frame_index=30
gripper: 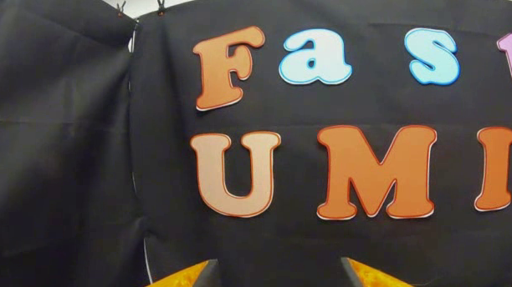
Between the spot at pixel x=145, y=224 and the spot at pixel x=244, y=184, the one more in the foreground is the spot at pixel x=244, y=184.
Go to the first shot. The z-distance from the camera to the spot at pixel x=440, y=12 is 70 cm.
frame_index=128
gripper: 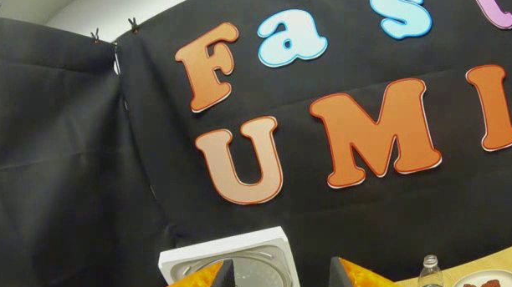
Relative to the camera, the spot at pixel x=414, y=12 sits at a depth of 67 cm.
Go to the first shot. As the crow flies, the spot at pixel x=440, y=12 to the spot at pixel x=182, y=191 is 125 cm.
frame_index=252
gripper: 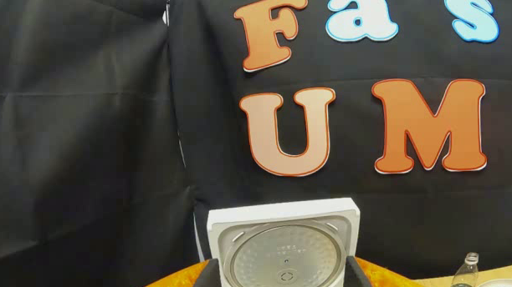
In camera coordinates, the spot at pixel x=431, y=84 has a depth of 65 cm.
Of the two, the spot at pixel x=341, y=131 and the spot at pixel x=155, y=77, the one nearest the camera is the spot at pixel x=341, y=131.
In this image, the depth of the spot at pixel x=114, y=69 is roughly 78 cm.
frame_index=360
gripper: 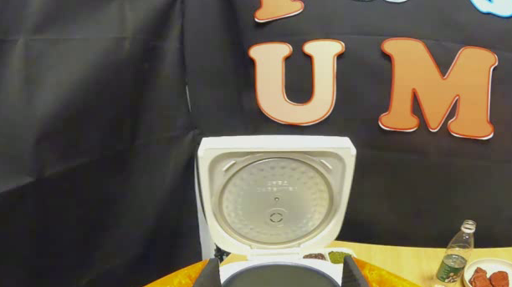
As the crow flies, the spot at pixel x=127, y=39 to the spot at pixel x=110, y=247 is 75 cm.
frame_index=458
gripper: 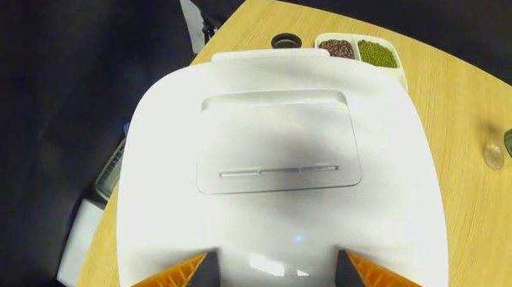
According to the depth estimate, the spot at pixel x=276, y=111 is 19 cm from the camera.
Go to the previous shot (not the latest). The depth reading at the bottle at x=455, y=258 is 37 cm.
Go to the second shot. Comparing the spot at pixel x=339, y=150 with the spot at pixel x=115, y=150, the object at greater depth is the spot at pixel x=115, y=150.
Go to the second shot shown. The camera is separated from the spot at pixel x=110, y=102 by 104 cm.
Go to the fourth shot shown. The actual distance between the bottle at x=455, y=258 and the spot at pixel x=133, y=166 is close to 92 cm.
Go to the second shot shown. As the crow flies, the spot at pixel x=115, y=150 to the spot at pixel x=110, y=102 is 26 cm.
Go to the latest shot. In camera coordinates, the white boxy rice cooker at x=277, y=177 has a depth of 17 cm.
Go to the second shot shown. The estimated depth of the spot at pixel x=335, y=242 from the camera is 80 cm.
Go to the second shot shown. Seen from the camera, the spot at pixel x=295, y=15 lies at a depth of 82 cm.
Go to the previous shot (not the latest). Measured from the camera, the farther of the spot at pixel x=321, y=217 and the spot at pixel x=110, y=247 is the spot at pixel x=110, y=247.
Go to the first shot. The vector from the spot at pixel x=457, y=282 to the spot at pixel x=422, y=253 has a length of 21 cm.
